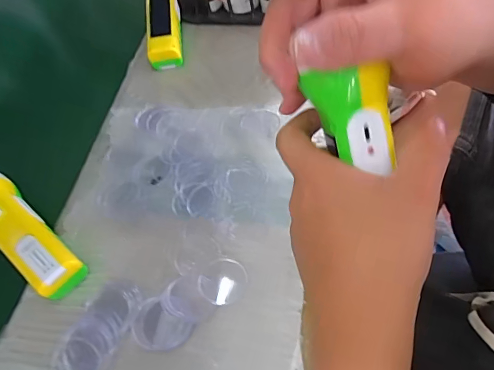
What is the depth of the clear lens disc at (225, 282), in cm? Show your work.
Endpoints: (205, 298), (240, 263)
Actual size ≈ 4.5 cm
Size in pixels = √((240 - 205)² + (298 - 263)²) = 49 px
Focal length ≈ 370 px
Distance = focal length · actual size / size in pixels = 370 · 4.5 / 49 = 34.0 cm
